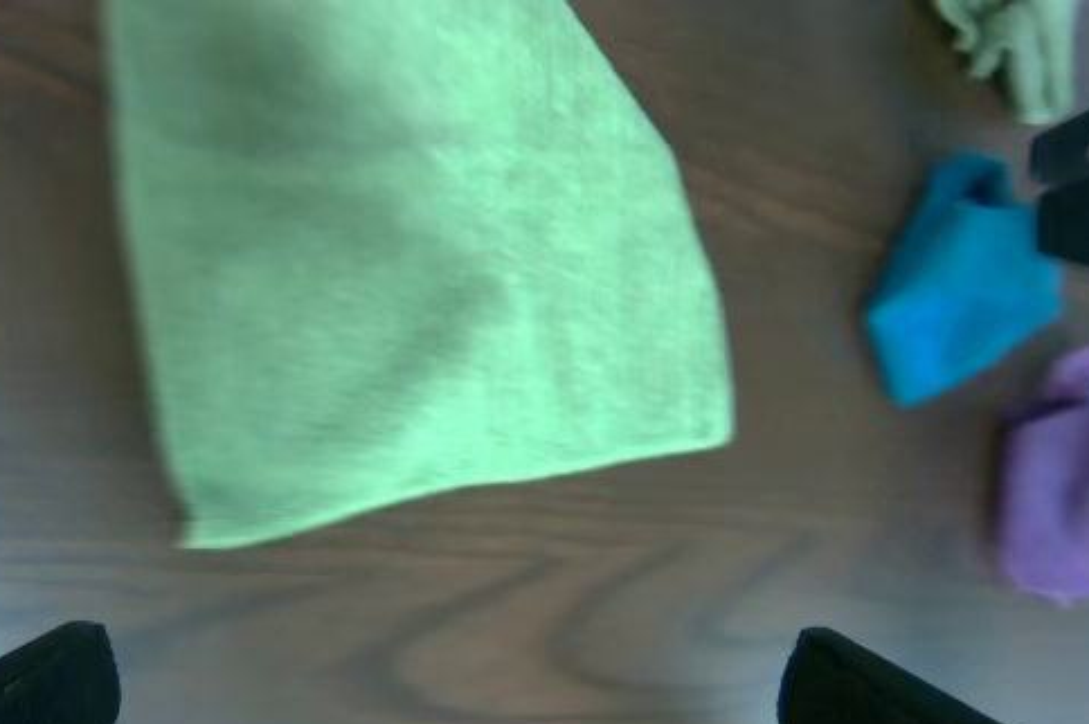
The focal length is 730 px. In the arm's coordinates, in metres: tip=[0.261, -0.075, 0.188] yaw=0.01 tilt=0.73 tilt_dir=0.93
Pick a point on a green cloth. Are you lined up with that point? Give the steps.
Green cloth: pixel (428, 304)
Spot straight below the gripper: (178, 543)
Gap right in the picture ≈ 0.101 m
Gap up in the picture ≈ 0.102 m
Picture right, in the arm's axes = (cos(yaw), sin(yaw)) = (cos(0.01), sin(0.01)) = (1.000, 0.010)
Picture up, in the arm's axes = (-sin(yaw), cos(yaw)) = (-0.010, 1.000)
Move = gap right × picture right + gap up × picture up = 0.101 × (1.000, 0.010) + 0.102 × (-0.010, 1.000) = (0.100, 0.103) m
New position = tip + move = (0.261, -0.075) + (0.100, 0.103) = (0.361, 0.028) m
Length of the move = √(0.100² + 0.103²) = 0.144 m
Lined up (within 0.02 m)? 0.144 ≥ 0.02, so no
